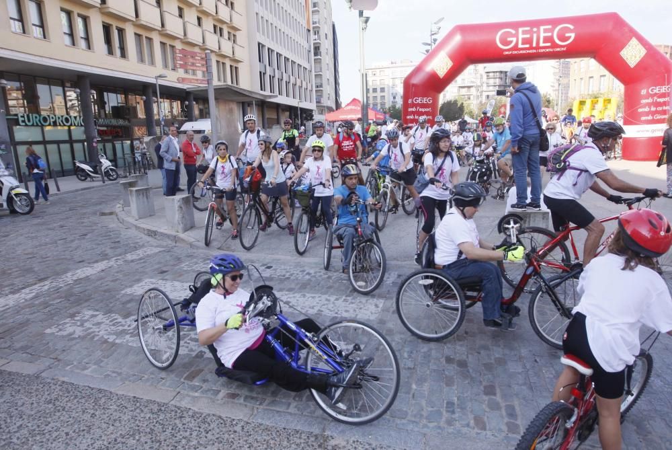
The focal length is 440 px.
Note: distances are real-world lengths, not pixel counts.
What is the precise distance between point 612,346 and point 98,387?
3.84 meters

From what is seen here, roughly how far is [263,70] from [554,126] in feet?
144

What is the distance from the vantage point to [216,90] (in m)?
25.9

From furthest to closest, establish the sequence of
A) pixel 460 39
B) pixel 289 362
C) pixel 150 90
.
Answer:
1. pixel 150 90
2. pixel 460 39
3. pixel 289 362

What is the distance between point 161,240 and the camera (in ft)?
29.6

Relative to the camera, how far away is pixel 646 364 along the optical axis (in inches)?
111

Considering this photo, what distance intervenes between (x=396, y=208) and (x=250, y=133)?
140 inches

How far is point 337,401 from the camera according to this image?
318cm

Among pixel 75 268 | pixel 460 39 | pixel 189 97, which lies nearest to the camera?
pixel 75 268

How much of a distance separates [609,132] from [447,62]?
39.9 ft

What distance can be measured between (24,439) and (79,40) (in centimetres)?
2569

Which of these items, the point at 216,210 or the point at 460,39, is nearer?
the point at 216,210

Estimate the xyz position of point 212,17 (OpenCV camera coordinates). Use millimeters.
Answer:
(-10761, -18022, 38406)

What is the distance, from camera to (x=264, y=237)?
8594mm

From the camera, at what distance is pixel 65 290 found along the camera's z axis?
243 inches

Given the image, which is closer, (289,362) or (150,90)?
(289,362)

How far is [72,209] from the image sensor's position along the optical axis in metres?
13.4

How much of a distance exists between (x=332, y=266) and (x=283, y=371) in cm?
358

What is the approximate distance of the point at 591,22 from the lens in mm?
14281

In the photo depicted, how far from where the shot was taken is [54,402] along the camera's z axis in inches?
141

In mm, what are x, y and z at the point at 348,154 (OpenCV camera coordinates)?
(311, -1768, 11086)

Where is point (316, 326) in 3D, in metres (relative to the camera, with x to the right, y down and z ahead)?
(-0.15, 0.81, 3.52)

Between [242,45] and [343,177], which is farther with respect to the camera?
[242,45]
